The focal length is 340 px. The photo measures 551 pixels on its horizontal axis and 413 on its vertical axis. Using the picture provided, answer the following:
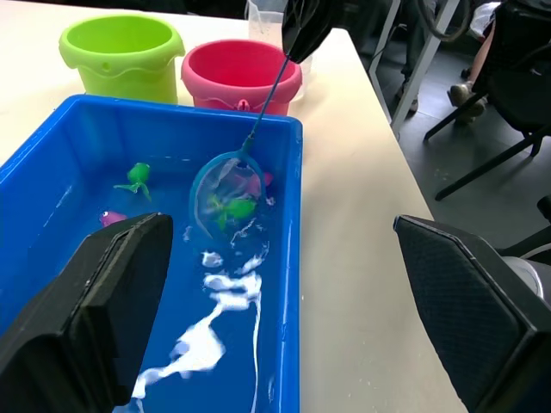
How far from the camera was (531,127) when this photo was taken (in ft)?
3.293

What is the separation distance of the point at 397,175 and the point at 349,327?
193 millimetres

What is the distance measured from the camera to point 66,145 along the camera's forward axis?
0.247m

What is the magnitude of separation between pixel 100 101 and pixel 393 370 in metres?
0.281

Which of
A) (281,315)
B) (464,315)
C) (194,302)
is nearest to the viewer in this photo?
(464,315)

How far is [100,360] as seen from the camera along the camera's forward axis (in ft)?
0.200

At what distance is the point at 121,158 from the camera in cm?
28.6

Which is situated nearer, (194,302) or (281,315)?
(281,315)

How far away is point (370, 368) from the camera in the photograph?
0.668ft

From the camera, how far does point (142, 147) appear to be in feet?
0.914

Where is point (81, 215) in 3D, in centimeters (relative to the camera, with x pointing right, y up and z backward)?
(-14.9, -0.6, -25.7)

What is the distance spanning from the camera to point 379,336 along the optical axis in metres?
0.219

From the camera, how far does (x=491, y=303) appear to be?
2.42 inches

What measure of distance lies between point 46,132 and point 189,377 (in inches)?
7.30

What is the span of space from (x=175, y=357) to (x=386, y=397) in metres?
0.124

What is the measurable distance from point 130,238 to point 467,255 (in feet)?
0.232

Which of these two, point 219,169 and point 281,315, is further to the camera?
point 219,169

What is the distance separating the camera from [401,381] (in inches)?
7.87

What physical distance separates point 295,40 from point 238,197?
0.114 metres

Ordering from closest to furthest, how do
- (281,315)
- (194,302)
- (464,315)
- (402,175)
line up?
(464,315)
(281,315)
(194,302)
(402,175)

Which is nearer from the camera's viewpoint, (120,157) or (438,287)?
(438,287)

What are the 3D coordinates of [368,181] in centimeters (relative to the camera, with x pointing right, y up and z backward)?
(9.4, 2.6, -34.1)

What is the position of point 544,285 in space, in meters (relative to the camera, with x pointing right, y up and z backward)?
(0.313, -0.090, -0.386)
